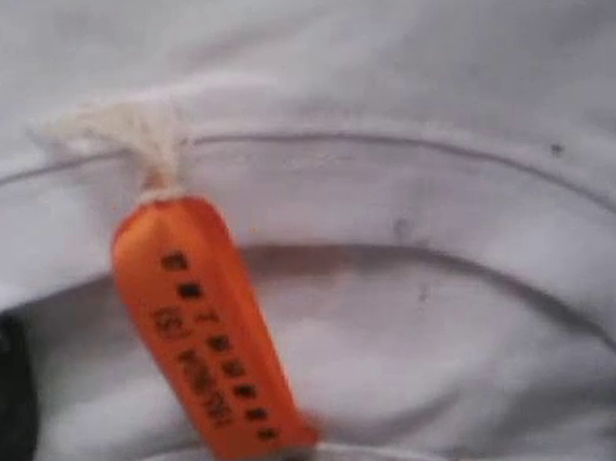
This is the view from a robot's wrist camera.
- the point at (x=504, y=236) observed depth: 12.2 cm
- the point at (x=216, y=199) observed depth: 11.8 cm
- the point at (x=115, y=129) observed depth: 11.4 cm
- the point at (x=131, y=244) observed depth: 9.6 cm
